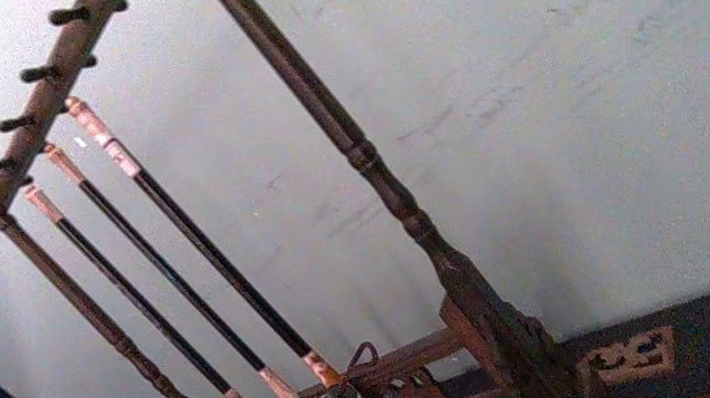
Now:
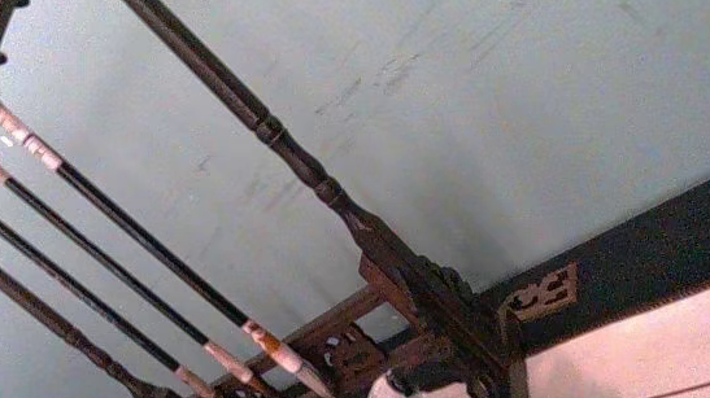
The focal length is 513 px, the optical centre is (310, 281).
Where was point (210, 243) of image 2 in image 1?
[270, 262]
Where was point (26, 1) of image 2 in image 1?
[125, 6]
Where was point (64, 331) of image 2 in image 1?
[115, 337]
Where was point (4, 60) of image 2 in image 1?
[94, 63]
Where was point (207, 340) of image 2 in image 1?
[263, 366]
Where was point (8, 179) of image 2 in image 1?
[83, 181]
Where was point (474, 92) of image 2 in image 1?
[575, 132]
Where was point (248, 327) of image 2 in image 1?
[310, 358]
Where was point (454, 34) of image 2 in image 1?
[562, 69]
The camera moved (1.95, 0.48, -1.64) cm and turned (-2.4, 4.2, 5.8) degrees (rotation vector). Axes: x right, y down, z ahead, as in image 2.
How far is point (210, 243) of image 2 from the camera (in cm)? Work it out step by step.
Match in image 1: (270, 262)
Lens distortion: small
With the camera's turn undone = (270, 262) rotated by (2.4, -4.2, -5.8) degrees = (229, 246)
Disparity in x = 229 - 210 = 19 px
Pixels from centre = 229 - 310 = -81 px
Depth = (focal length * move right - pixels from centre * move ahead) / disparity = (513 * 1.95 - (-81) * (-1.64)) / 19 = (1000.35 - 132.84) / 19 = 867.51 / 19 = 45.7 cm
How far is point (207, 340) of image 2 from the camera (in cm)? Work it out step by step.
Match in image 1: (263, 366)
Lens distortion: small
With the camera's turn undone = (263, 366) rotated by (2.4, -4.2, -5.8) degrees = (233, 351)
Disparity in x = 233 - 207 = 26 px
Pixels from centre = 233 - 310 = -77 px
Depth = (focal length * move right - pixels from centre * move ahead) / disparity = (513 * 1.95 - (-77) * (-1.64)) / 26 = (1000.35 - 126.28) / 26 = 874.07 / 26 = 33.6 cm
